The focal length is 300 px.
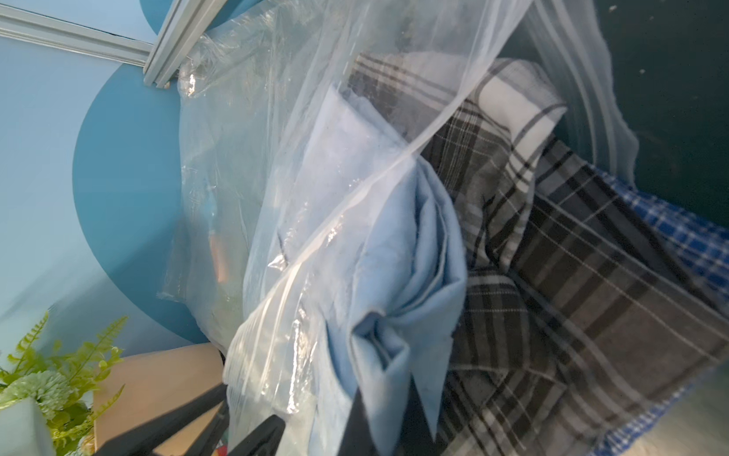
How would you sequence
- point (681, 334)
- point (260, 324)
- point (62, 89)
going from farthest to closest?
point (62, 89), point (260, 324), point (681, 334)

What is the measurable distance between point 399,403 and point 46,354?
2.430 feet

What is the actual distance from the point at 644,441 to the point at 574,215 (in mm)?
96

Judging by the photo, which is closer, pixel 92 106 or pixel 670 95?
pixel 670 95

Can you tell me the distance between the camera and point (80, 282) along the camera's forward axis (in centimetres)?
55.2

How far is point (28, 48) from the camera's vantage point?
481mm

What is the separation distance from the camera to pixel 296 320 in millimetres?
166

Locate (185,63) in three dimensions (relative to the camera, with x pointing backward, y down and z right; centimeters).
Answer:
(-54.3, -28.3, -32.7)

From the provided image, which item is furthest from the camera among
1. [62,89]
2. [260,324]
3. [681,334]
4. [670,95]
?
[62,89]

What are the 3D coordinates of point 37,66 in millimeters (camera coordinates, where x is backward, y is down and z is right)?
(-490, -248, -538)

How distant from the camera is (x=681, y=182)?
0.367ft

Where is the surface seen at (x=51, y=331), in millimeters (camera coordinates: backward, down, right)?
(-533, 170, -550)

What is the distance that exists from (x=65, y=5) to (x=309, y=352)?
633 millimetres

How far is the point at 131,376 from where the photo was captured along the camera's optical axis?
498 mm

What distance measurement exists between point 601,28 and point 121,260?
2.465 feet

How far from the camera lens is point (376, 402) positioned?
0.072 metres

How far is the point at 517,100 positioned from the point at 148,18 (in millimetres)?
596

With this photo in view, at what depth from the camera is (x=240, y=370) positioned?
19.8cm

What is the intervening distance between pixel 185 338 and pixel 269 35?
2.014ft

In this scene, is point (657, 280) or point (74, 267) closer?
point (657, 280)

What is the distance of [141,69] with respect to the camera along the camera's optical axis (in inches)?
22.65

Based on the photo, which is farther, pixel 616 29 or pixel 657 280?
pixel 616 29

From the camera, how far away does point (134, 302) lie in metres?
0.603
